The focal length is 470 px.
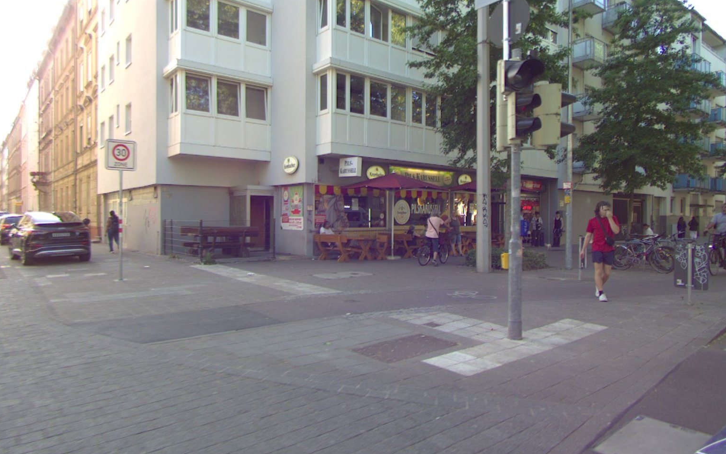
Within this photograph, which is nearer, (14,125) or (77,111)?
(77,111)

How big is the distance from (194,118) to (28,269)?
6648mm

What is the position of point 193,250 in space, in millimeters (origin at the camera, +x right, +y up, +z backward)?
(-5669, -767, -15490)

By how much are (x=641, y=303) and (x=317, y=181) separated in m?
10.6

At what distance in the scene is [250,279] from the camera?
10.5m

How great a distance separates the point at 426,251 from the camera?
578 inches

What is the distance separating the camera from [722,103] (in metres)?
43.8

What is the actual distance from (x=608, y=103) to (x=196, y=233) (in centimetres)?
2202

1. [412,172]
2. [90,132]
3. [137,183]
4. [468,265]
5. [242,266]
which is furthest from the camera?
[90,132]

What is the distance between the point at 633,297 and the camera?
887 cm

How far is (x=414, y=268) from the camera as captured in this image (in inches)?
515

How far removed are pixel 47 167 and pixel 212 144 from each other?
3247 cm

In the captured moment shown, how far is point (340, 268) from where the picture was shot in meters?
12.8

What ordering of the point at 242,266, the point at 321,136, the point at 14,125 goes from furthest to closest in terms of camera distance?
the point at 14,125
the point at 321,136
the point at 242,266

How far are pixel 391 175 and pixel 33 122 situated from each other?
48.3 m

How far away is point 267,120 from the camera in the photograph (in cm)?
1737

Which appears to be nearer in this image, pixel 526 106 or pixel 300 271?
pixel 526 106

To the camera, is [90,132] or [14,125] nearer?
[90,132]

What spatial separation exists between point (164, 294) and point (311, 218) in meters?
8.01

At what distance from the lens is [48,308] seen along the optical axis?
716cm

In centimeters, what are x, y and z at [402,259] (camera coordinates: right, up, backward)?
(126, -103, -1552)

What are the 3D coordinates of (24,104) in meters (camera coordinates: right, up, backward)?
(-40.56, 14.14, -53.77)

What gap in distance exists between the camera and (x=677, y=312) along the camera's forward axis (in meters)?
7.47
